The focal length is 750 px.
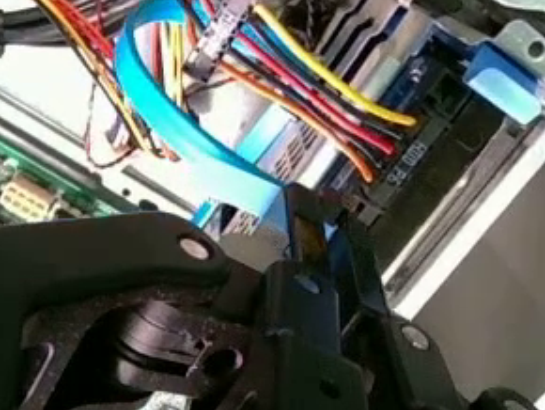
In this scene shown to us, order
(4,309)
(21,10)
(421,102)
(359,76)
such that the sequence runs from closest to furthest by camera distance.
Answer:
(4,309) < (421,102) < (359,76) < (21,10)

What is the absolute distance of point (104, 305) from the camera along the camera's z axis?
96 millimetres

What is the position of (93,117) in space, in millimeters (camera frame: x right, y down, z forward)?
(-75, -36, 316)

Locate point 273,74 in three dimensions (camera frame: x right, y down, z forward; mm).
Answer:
(0, -28, 163)

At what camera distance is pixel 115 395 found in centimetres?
10.5

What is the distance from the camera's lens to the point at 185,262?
108 millimetres

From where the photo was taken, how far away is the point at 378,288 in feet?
0.452

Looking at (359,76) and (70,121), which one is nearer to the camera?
(359,76)

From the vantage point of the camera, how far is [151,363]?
4.25 inches

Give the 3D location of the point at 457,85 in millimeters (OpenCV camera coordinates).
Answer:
(41, -26, 171)

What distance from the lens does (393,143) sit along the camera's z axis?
0.167m

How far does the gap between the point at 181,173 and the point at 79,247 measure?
228mm

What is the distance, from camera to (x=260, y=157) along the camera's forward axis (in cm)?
25.2

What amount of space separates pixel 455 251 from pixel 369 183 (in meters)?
0.031

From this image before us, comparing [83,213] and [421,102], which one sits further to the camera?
[83,213]

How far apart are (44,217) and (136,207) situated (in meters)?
0.040

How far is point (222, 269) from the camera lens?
114mm

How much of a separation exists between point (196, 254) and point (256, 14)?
0.060 m

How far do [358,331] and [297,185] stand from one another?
0.138 feet

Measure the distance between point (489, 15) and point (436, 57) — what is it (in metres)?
0.014

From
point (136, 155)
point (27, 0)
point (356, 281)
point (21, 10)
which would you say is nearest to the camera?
point (356, 281)

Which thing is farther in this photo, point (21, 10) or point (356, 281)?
point (21, 10)

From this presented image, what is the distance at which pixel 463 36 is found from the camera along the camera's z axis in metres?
0.166
